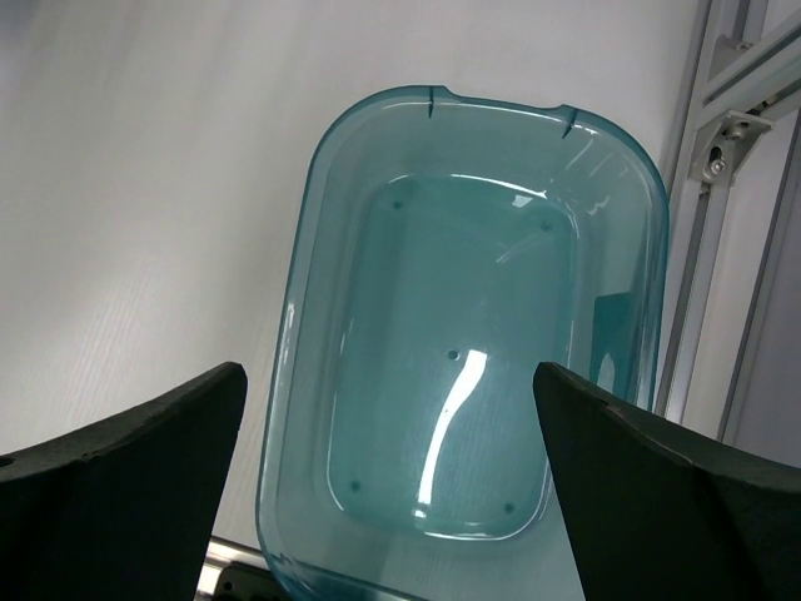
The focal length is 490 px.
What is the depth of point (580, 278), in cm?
41.3
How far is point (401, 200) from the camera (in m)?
0.42
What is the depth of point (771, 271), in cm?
43.0
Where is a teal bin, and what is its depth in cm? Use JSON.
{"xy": [482, 238], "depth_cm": 41.7}
